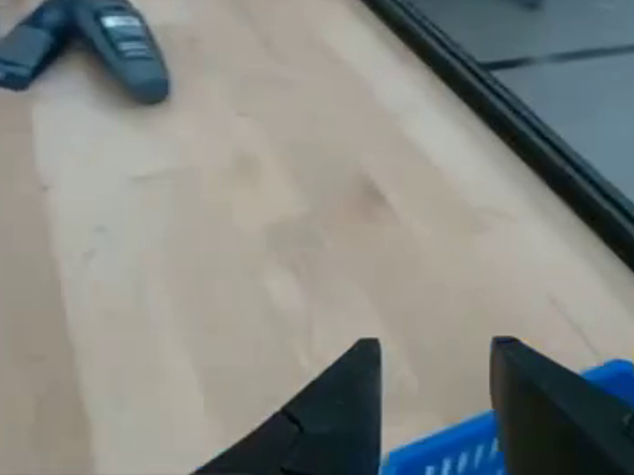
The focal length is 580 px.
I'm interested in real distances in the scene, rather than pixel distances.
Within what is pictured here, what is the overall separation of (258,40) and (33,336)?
315mm

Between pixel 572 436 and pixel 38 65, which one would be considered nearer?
pixel 572 436

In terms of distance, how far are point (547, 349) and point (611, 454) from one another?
0.241 m

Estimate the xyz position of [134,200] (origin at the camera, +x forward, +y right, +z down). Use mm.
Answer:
(347, -104, -21)

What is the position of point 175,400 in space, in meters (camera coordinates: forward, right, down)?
(0.256, -0.061, 0.072)

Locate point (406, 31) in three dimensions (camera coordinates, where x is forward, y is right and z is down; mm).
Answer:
(509, 80, -181)

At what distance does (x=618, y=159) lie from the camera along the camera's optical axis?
186.4 centimetres

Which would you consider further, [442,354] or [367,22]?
[367,22]

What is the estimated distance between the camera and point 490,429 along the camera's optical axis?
19.0cm

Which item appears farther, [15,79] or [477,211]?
[15,79]

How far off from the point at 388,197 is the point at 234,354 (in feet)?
0.474

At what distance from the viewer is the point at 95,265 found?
1.021ft

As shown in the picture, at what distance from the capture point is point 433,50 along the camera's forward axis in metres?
0.476

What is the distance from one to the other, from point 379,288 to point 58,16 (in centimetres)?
33.2

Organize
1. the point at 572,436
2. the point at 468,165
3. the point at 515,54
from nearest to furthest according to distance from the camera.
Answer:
the point at 572,436 < the point at 468,165 < the point at 515,54

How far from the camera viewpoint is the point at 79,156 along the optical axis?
0.374m

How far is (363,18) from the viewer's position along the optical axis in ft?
1.769

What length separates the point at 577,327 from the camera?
29.1 cm

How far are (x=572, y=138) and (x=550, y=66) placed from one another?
51.3 cm

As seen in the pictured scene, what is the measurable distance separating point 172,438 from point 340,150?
220 millimetres

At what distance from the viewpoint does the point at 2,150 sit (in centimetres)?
37.4

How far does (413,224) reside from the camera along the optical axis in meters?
0.344

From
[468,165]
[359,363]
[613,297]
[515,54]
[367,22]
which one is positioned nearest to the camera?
[359,363]
